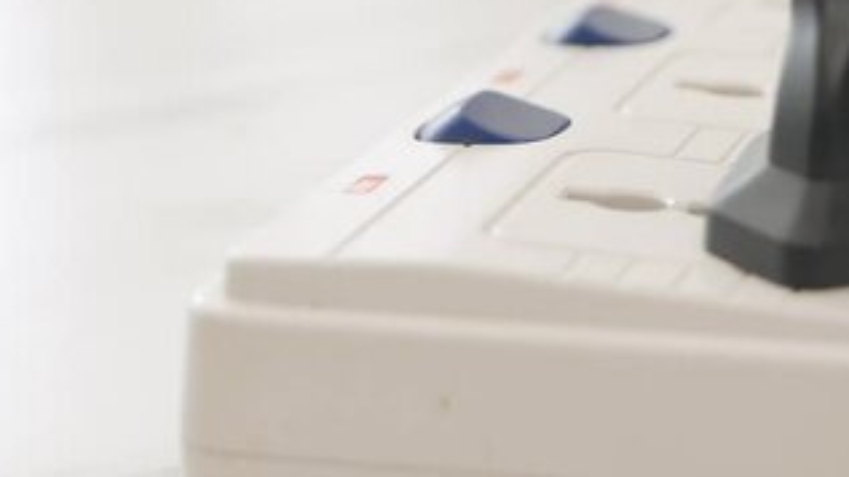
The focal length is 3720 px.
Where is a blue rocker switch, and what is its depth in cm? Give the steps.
Pixel: (491, 121)
Edge pixels: (416, 129), (566, 119)
Apparent size = √((566 - 416)² + (129 - 119)²) = 150 px
Physical size ≈ 2.3 cm
Distance = focal length · physical size / apparent size = 3720 · 2.3 / 150 = 57.0 cm
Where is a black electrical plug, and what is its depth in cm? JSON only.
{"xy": [847, 71], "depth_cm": 51.1}
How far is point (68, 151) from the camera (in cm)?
72.9
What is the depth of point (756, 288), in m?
0.49
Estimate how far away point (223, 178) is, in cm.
71.1
